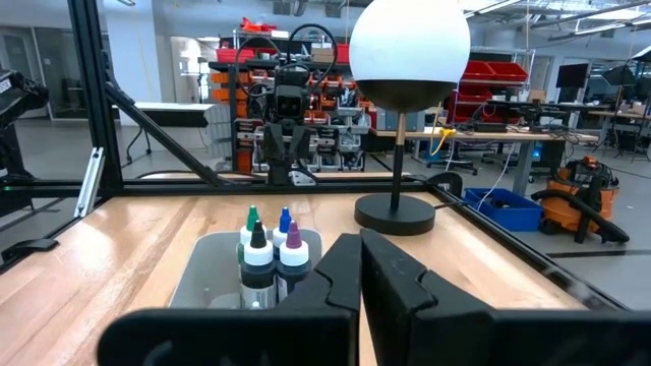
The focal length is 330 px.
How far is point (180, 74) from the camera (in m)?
4.676
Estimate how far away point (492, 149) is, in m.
4.554
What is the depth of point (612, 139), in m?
5.309
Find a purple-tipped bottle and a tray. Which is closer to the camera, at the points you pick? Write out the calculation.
Purple-tipped bottle: pixel (295, 264), depth ~ 30.7 cm
Tray: pixel (209, 284), depth ~ 36.2 cm
Compare the depths: 30.7 < 36.2
Closer: purple-tipped bottle
